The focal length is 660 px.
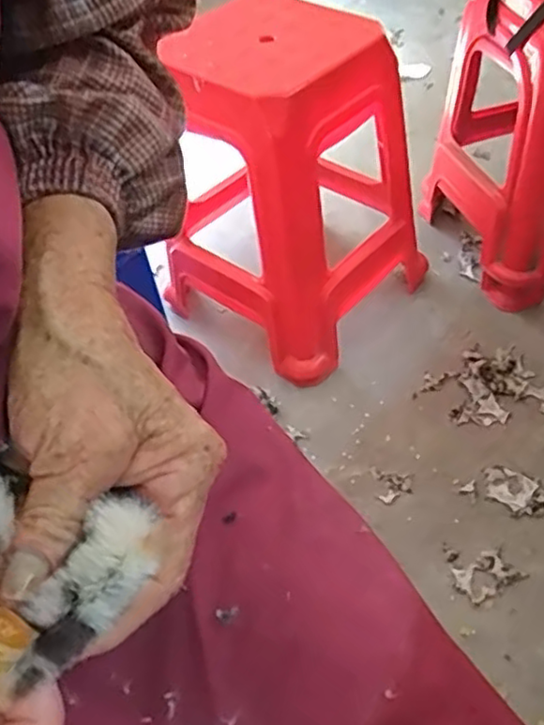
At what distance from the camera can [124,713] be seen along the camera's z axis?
0.29m

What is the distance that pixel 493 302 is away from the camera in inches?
49.64

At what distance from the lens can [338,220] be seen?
4.897ft

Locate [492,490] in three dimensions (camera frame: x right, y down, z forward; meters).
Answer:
(0.342, 0.197, 0.983)

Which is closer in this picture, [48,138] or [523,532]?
[48,138]

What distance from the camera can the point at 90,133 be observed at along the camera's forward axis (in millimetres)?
282

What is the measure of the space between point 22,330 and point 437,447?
900 mm

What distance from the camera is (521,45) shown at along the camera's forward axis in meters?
1.04

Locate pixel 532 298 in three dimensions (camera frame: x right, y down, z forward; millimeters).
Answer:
(512, -124, 1247)

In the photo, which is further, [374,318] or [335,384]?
[374,318]

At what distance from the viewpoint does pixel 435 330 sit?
4.027ft

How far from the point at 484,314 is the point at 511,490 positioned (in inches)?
14.91

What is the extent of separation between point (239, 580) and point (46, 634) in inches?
4.34

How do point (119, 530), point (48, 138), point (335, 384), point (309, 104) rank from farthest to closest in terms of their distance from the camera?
point (335, 384), point (309, 104), point (48, 138), point (119, 530)

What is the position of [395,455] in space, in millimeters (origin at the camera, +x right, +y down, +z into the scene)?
(201, 150, 1045)

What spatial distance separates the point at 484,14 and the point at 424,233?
0.44 metres

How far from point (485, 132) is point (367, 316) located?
489 millimetres

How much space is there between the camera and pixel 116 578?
20.4 cm

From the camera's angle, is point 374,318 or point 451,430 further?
point 374,318

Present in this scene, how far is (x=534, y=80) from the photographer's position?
1028 millimetres

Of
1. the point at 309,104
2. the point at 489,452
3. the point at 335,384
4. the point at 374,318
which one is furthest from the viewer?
the point at 374,318

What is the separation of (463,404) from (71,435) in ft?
3.17

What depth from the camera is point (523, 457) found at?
39.85 inches
